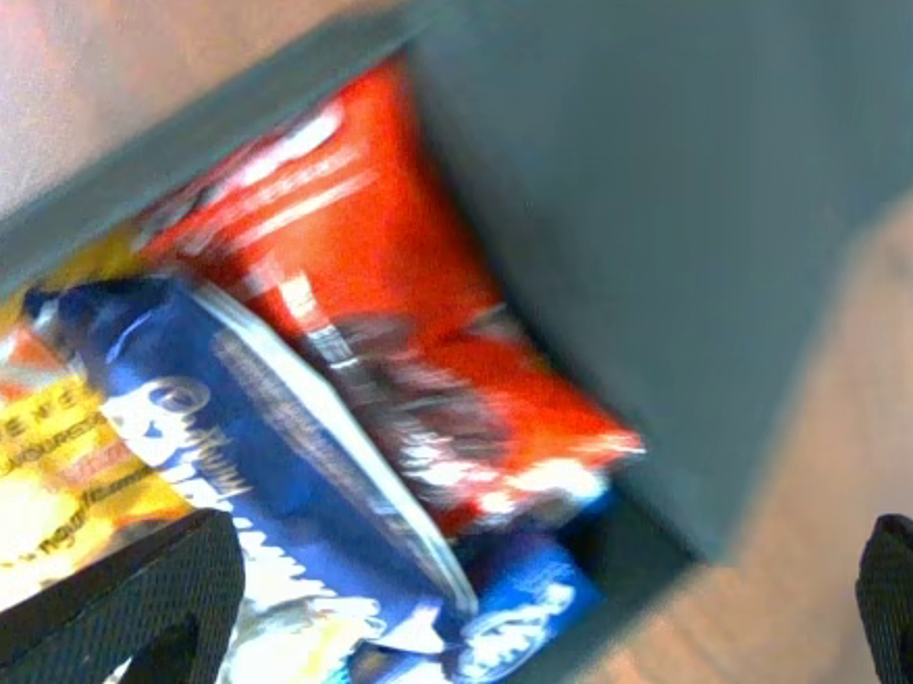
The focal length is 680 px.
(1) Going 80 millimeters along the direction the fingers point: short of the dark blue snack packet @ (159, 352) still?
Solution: No.
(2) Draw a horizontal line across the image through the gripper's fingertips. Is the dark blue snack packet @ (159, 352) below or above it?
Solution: The dark blue snack packet @ (159, 352) appears above the gripper's fingertips in the image.
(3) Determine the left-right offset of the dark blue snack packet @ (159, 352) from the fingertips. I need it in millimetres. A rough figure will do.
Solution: Roughly 80 millimeters to the left.
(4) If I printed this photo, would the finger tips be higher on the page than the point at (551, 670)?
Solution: Yes.
